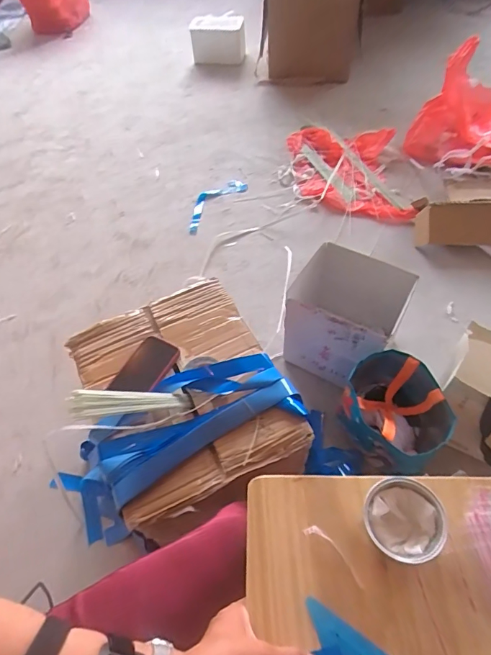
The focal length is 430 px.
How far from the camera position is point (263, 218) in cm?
158.4

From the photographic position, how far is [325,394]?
115.6cm

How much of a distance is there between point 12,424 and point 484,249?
1.497 metres

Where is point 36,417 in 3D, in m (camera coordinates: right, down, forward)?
(-0.555, 0.238, 1.149)

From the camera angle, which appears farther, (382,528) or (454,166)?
(454,166)

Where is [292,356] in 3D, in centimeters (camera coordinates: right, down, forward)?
(13.1, 8.1, 120.7)

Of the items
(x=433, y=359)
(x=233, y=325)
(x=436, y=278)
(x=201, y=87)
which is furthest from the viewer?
(x=201, y=87)

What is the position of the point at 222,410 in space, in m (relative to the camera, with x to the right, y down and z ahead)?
(-0.041, 0.150, 0.784)

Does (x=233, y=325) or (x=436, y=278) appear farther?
(x=436, y=278)

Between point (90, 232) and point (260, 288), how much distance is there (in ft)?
2.269

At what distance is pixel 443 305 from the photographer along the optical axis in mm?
1326

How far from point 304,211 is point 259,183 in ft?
0.820

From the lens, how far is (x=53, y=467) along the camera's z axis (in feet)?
3.575

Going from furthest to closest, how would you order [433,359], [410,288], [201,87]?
[201,87]
[433,359]
[410,288]

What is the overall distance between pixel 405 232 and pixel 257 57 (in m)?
1.395

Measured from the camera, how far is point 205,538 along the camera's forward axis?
52.3 centimetres

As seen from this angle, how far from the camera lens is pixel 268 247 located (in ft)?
4.967

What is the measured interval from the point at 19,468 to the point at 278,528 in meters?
0.877

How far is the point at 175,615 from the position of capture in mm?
465

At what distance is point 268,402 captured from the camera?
0.793 m

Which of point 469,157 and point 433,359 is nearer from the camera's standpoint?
point 433,359

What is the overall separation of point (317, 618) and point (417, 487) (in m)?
0.168

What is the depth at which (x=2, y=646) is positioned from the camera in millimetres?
312
